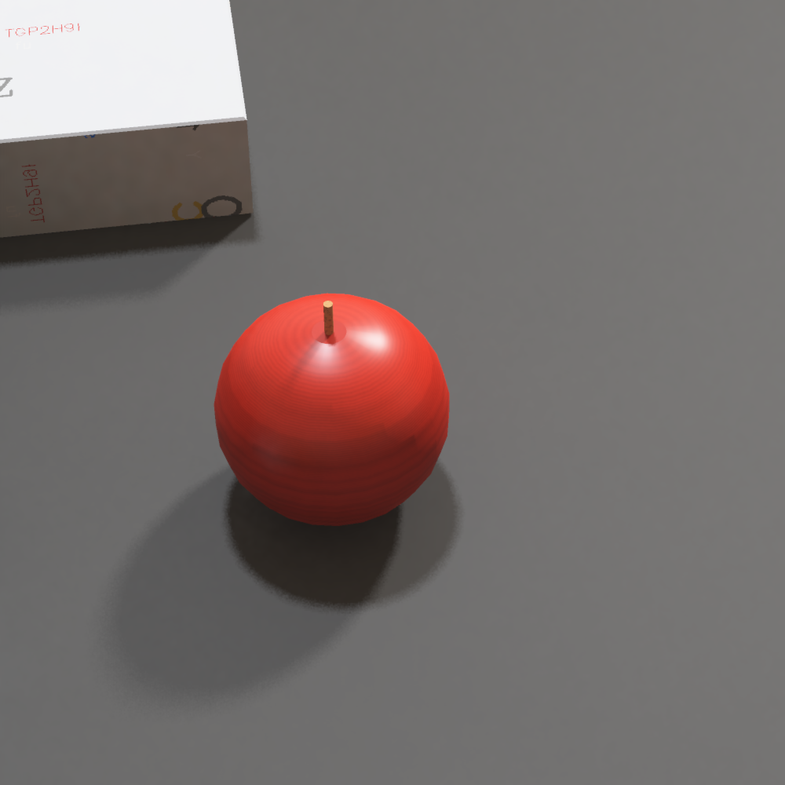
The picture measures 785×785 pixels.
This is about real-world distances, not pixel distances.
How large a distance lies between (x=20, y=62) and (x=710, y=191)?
0.22 meters

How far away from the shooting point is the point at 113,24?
73.7 centimetres

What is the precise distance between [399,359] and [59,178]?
0.16 metres

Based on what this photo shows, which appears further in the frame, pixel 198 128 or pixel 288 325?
pixel 198 128

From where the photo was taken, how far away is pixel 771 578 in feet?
2.06

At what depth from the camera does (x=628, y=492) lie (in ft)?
2.13

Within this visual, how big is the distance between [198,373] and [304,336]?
0.08 metres

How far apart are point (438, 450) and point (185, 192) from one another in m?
0.15

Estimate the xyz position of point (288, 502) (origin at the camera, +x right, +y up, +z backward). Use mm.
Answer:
(-28, -29, -614)

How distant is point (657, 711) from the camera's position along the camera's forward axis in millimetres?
596

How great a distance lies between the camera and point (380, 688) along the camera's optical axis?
602 mm

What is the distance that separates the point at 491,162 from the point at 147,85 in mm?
115

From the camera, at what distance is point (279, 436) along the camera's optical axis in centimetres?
60.3

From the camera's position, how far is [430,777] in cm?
58.2

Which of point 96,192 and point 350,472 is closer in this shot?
point 350,472

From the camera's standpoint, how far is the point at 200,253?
72.0 centimetres

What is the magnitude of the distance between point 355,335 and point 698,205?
0.17 metres

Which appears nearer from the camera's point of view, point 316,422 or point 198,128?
point 316,422

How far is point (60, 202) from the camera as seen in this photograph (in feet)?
2.35

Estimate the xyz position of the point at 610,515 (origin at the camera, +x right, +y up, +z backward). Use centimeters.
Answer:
(6.1, -3.4, -64.3)

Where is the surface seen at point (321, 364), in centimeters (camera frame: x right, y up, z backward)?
(-1.9, 0.7, -60.3)
